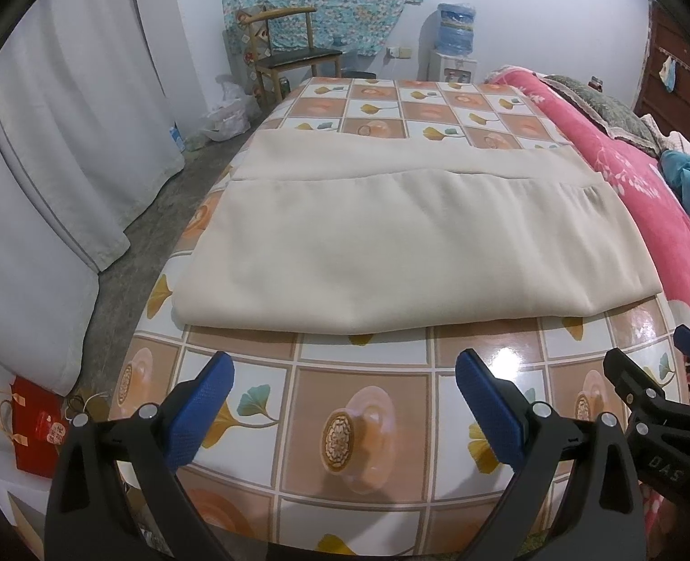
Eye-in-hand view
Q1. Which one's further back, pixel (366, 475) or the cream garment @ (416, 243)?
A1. cream garment @ (416, 243)

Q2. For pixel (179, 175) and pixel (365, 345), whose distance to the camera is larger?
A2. pixel (179, 175)

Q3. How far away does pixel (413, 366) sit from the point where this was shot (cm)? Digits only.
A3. 18.8

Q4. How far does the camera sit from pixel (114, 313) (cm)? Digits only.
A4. 78.9

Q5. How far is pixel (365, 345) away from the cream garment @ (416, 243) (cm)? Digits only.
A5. 8.6

